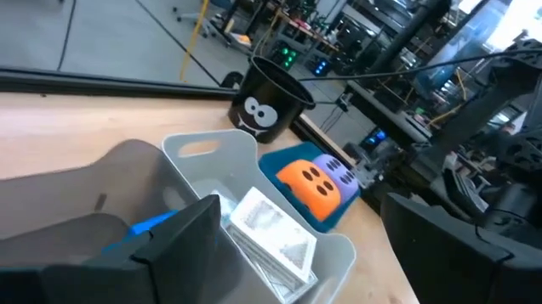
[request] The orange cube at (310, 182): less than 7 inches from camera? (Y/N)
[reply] N
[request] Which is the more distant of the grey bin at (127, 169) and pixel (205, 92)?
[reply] pixel (205, 92)
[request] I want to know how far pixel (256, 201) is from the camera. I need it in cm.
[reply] 28.8 centimetres
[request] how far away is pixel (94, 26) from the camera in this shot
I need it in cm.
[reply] 227.3 centimetres
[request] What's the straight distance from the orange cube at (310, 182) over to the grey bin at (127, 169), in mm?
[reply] 203 millimetres
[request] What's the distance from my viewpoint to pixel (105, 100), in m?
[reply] 0.364 metres
